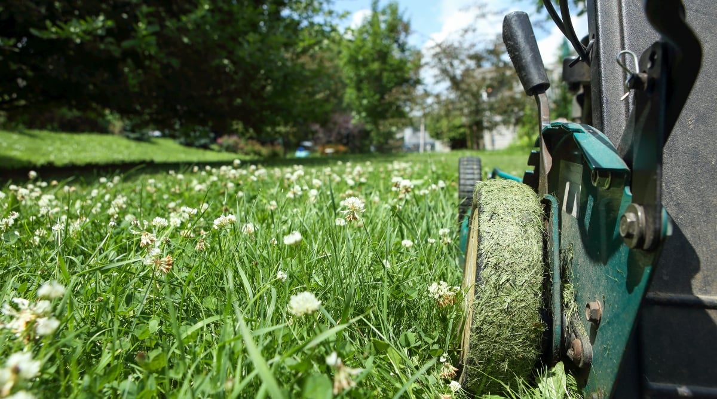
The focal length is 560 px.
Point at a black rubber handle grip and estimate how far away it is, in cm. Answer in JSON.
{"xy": [524, 52], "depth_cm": 55.9}
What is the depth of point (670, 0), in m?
0.338
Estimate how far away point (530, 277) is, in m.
0.437
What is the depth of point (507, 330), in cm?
43.2
